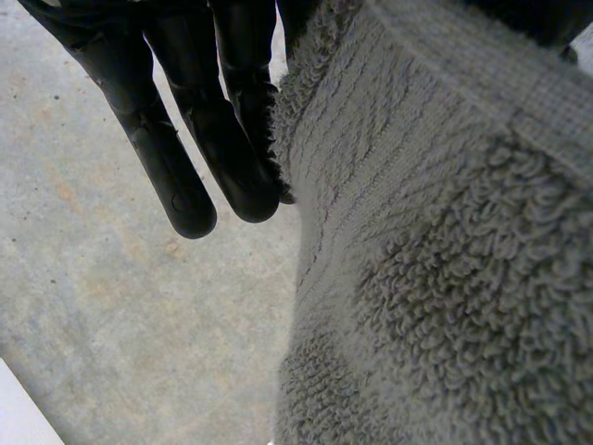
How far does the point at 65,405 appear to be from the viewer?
0.61 meters

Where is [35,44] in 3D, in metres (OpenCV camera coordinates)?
(-0.439, -0.303, 0.605)

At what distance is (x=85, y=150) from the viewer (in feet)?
2.05

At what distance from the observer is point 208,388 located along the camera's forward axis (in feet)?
2.19

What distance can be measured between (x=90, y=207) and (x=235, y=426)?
1.567 ft

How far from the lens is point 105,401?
62.2 cm

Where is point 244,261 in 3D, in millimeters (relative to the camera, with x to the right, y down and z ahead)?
(-102, 70, 698)

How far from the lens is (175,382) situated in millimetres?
653

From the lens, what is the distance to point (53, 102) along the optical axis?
1.997ft

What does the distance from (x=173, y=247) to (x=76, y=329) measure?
0.21 meters

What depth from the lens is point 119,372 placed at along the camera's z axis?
63.1 centimetres

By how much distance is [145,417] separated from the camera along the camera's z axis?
63.6 centimetres

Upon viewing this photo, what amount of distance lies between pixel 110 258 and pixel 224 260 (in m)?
0.20

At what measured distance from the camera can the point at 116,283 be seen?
63.6 cm

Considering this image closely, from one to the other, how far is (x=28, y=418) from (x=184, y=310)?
278 mm

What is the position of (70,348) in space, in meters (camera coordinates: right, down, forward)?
(-0.385, 0.209, 0.613)

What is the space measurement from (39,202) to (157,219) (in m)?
0.19

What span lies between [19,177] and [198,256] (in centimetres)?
31.9
